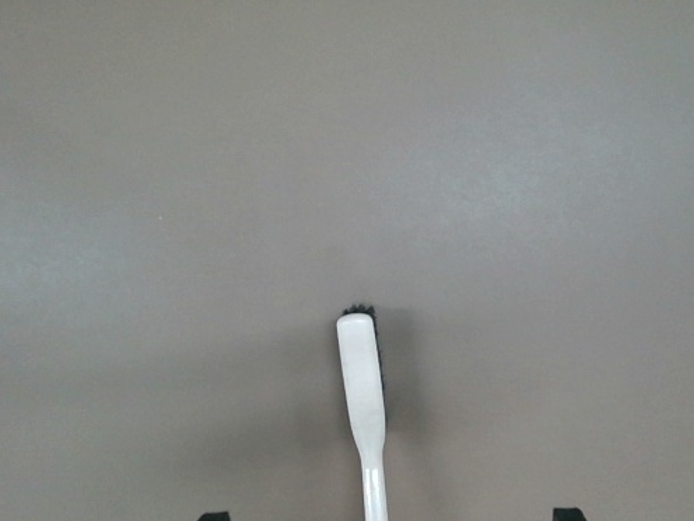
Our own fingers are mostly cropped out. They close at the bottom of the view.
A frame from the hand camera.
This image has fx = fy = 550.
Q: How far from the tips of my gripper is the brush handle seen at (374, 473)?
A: Approx. 16.9 inches.
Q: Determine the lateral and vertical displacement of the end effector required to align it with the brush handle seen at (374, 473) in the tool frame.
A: Left: 1.7 inches, down: 5.9 inches.
